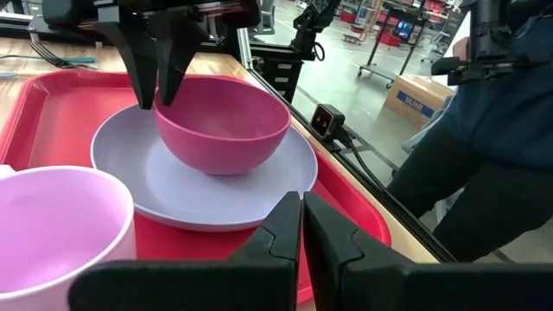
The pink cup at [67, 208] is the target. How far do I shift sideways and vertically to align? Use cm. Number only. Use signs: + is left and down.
+15.3, +4.1
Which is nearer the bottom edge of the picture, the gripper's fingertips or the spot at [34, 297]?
the spot at [34, 297]
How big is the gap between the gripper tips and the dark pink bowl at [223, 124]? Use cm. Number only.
29.1
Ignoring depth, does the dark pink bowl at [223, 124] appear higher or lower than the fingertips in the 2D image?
higher
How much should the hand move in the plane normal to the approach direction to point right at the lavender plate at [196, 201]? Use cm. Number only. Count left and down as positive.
+9.7, +8.8
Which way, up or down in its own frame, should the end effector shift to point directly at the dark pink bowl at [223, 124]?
down
